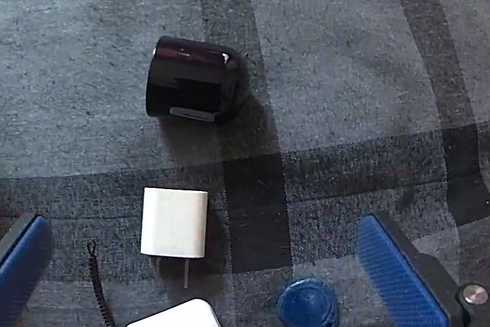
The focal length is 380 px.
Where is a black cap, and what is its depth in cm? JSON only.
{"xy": [195, 79], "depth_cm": 15.6}
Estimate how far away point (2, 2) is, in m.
0.207
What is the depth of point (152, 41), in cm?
19.4
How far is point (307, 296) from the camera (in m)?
0.150
